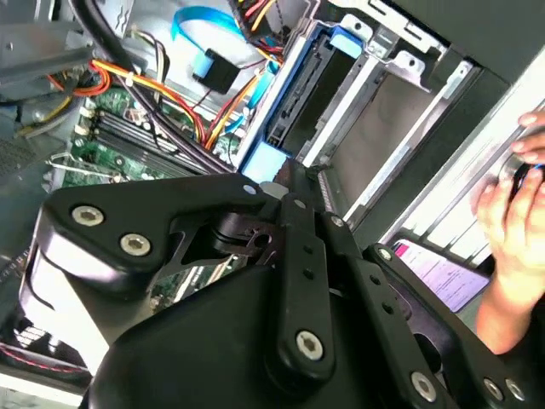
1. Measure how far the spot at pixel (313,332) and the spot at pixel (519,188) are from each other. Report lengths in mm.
393
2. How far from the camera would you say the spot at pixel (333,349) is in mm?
66
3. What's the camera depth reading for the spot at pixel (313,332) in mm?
68
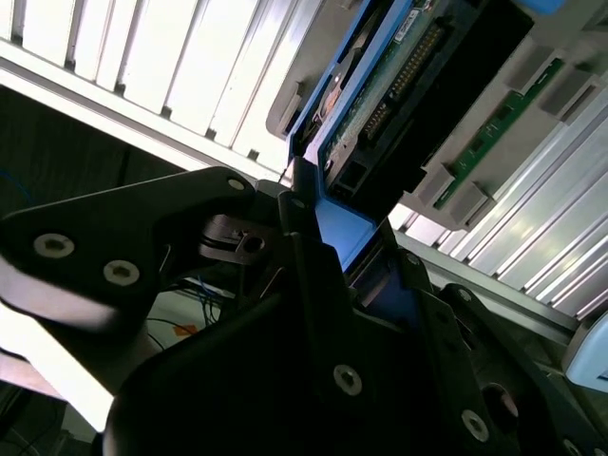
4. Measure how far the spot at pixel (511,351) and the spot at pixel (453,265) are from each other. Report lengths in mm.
299
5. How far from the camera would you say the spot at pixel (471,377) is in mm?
78
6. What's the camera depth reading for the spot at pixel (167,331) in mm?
1427
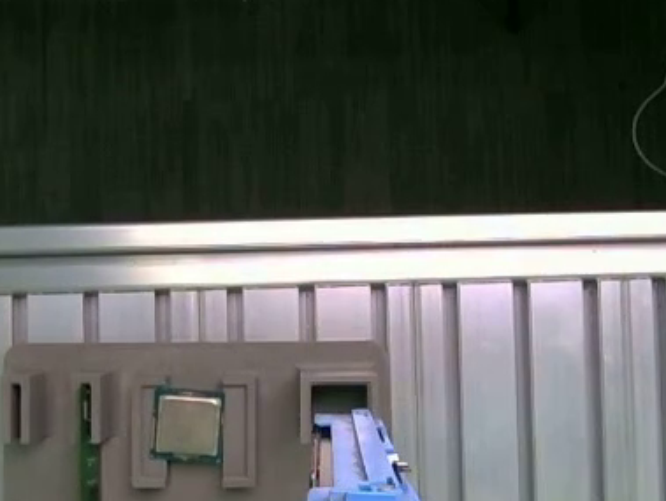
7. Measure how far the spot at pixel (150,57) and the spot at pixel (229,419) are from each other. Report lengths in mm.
982
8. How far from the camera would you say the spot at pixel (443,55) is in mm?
1238
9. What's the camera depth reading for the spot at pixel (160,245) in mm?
379
